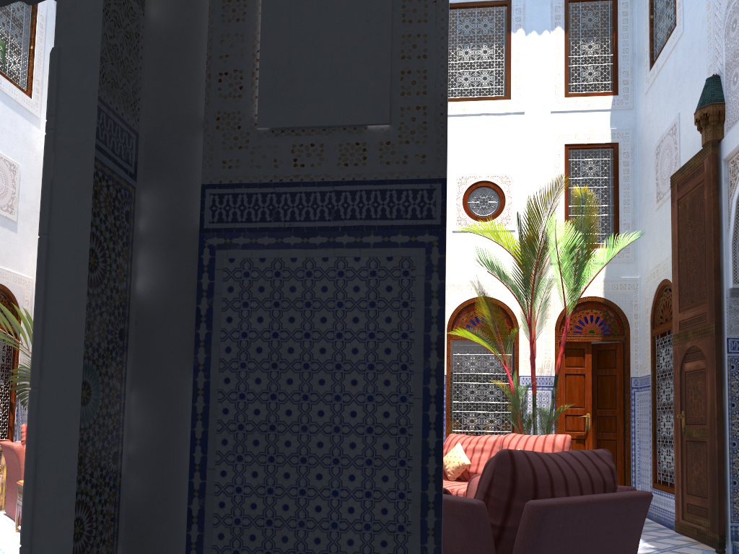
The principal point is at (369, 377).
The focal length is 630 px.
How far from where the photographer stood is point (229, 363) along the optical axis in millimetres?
1192

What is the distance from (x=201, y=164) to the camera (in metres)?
1.24

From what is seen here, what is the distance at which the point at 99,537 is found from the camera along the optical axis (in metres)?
1.12

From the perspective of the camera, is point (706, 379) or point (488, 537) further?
point (706, 379)

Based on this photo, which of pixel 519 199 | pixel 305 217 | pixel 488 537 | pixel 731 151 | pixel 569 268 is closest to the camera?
pixel 305 217

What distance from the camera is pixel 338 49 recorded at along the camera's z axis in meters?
1.21

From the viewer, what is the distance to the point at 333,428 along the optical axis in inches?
45.6

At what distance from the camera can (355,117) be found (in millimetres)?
1191

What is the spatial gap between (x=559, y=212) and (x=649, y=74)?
4.30 ft

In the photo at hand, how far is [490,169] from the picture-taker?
19.2 feet

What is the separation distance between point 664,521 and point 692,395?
1.26 m

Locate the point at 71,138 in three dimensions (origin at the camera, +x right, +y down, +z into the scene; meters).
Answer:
(-0.45, -0.36, 0.95)

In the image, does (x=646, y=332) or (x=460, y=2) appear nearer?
(x=646, y=332)

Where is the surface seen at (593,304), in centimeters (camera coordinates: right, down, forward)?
(200, -65, 565)

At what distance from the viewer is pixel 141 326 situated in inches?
48.5

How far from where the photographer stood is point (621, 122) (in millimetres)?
5731

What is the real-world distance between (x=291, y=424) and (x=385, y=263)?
1.13 ft

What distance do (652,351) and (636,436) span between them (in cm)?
78

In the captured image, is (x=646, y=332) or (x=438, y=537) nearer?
(x=438, y=537)

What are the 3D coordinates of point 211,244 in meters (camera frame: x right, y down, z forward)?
(-0.30, -0.25, 1.21)

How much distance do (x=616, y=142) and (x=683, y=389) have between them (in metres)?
2.66

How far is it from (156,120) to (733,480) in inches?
147

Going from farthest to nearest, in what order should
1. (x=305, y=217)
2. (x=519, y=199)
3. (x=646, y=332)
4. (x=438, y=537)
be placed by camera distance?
1. (x=519, y=199)
2. (x=646, y=332)
3. (x=305, y=217)
4. (x=438, y=537)
